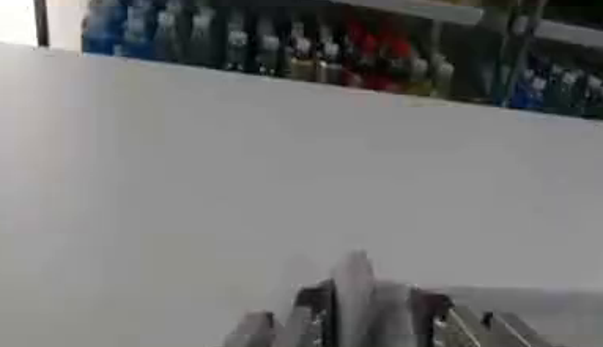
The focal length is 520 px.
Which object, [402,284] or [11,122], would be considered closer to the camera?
[402,284]

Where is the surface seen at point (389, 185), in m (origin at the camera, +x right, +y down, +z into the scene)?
(0.050, 0.007, 0.288)

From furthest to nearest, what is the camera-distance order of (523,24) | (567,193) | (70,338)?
(523,24), (567,193), (70,338)

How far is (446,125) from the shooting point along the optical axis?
0.36 m

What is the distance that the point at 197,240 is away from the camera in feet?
0.76

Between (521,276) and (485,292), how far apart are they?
1.01 inches

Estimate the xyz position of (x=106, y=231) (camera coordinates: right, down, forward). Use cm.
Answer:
(-8.2, 2.4, 22.6)

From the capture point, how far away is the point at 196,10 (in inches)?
43.46

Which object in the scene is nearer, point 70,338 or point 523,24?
point 70,338

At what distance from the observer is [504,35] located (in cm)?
113.1

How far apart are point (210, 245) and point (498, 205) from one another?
16.4 cm

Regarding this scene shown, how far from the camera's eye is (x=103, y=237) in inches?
8.76

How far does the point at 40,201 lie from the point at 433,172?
205 mm

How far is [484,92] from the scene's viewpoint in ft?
3.98

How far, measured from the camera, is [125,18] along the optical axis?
1.07 metres

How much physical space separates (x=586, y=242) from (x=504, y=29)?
969 mm

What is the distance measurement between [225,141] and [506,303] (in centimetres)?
16.9

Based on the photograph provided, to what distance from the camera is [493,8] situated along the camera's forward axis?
1.14 m

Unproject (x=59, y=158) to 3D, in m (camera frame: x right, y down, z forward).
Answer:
(-0.116, -0.007, 0.261)

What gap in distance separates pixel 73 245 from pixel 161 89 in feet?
0.46

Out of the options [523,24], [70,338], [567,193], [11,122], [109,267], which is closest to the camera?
[70,338]

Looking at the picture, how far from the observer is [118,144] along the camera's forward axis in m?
0.28

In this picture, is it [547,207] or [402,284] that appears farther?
[547,207]
